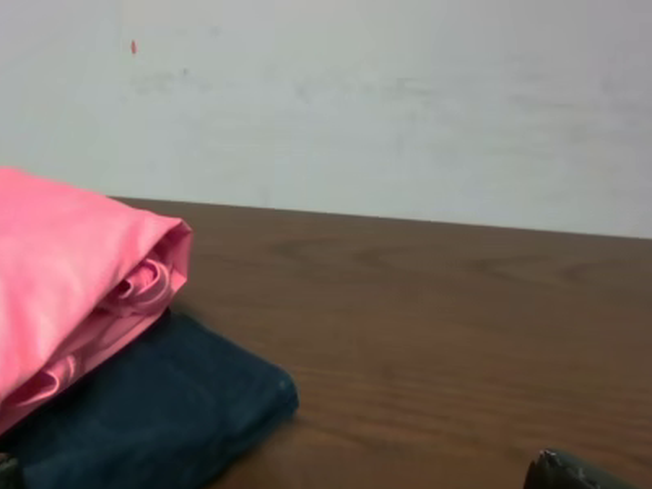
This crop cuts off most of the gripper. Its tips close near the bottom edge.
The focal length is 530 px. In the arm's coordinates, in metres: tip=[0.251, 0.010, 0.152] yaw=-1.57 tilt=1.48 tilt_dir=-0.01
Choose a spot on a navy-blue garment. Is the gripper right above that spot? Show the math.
Navy-blue garment: at (153, 423)
Where the gripper would land: below the image
Error right in the image ≈ -0.052 m
Error up in the image ≈ 0.123 m
Image right, in the arm's axes = (cos(yaw), sin(yaw)) = (cos(-1.57), sin(-1.57)) = (0.001, -1.000)
Image up, in the arm's axes = (-sin(yaw), cos(yaw)) = (1.000, 0.001)
Move = error right × image right + error up × image up = -0.052 × (0.001, -1.000) + 0.123 × (1.000, 0.001) = (0.123, 0.052) m
Goal = tip + move = (0.251, 0.010) + (0.123, 0.052) = (0.374, 0.062) m
Distance to move = √(0.123² + 0.052²) = 0.134 m
Lined up (within 0.02 m)? 0.134 ≥ 0.02, so no
